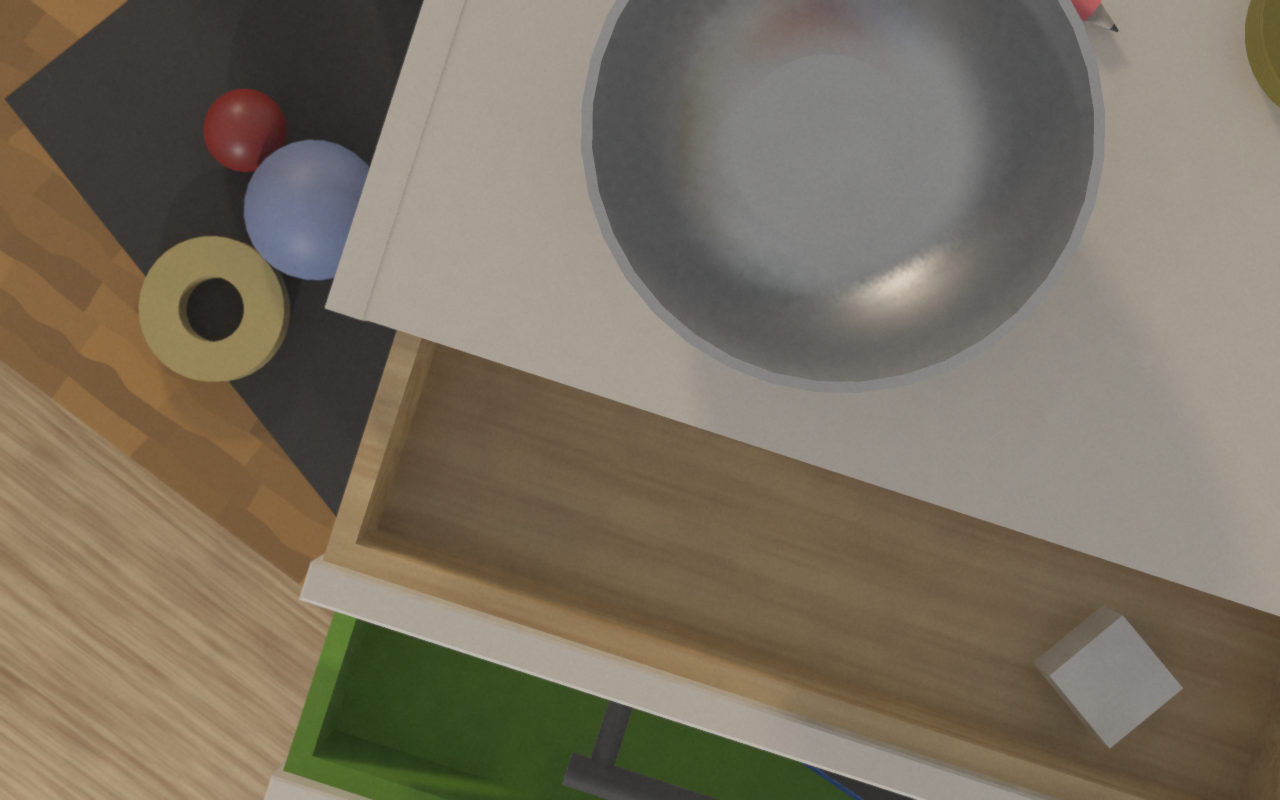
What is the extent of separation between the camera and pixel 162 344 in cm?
107.8

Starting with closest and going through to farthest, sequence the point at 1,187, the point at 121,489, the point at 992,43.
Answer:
the point at 992,43 → the point at 1,187 → the point at 121,489

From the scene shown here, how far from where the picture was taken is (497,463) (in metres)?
0.741

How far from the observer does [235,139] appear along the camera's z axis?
1.056 m

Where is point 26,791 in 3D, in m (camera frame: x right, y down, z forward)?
(-0.488, 0.311, 1.766)

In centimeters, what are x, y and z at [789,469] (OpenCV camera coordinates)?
(5.0, 2.3, 74.1)

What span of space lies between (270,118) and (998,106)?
50.9 centimetres

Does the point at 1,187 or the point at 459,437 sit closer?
the point at 459,437

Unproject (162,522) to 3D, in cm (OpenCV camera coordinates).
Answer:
(-37.9, 9.7, 176.3)

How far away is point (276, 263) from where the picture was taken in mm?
1050

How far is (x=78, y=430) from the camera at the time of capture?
1761 mm

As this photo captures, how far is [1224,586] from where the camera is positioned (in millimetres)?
659

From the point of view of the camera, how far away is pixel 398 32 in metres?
1.094

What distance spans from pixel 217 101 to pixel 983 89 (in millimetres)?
522

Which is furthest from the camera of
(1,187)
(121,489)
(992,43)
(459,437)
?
(121,489)

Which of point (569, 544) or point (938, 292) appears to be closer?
point (938, 292)

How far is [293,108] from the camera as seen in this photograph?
1095 mm

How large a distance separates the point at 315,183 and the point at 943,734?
18.47 inches

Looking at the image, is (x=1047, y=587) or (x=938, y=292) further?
(x=1047, y=587)

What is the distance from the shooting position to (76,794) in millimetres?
1766

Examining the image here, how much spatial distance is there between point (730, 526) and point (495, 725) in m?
0.144

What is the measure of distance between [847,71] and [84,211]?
55.6 cm

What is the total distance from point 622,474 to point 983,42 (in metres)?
0.195
